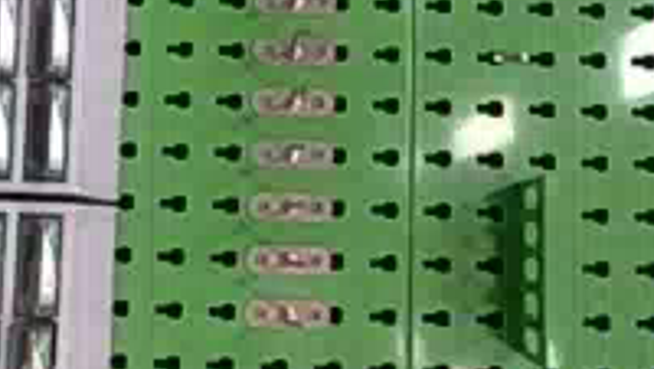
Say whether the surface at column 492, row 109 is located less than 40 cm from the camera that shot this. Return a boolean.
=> false
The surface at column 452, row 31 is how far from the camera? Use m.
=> 0.692
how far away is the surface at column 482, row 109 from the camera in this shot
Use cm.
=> 70.3
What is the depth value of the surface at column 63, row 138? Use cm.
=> 50.4
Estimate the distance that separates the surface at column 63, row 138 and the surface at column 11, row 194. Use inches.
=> 2.4
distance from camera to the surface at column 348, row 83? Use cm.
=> 68.0
